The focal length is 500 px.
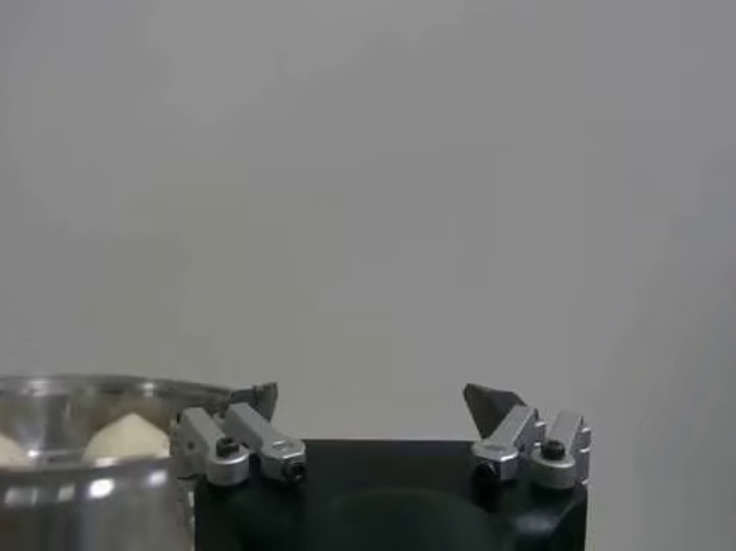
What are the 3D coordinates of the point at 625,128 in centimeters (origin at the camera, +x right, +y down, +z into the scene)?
(26.7, -15.3, 52.4)

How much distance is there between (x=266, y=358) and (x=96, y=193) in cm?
28.5

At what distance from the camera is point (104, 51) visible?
1.842ft

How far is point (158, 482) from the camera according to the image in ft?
0.84

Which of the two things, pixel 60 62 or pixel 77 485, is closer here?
pixel 77 485

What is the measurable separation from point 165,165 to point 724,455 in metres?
0.68

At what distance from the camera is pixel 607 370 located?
54.5 cm

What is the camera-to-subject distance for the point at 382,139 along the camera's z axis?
55.3 cm

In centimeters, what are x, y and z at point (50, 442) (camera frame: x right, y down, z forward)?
(-29.0, 15.2, 43.8)

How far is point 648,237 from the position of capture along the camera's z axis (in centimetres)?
53.2

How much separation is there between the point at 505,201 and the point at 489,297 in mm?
107

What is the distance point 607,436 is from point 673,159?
299 mm

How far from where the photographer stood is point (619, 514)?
0.53m

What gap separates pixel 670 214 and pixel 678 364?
0.16 meters

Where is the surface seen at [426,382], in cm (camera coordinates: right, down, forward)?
(6.7, 12.5, 58.0)

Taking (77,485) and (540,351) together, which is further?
(540,351)

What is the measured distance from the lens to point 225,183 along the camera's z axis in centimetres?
57.3

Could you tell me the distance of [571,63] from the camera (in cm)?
52.5

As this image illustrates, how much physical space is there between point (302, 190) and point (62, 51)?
32.4 centimetres

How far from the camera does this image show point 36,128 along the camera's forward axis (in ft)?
1.90

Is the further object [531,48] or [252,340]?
[252,340]
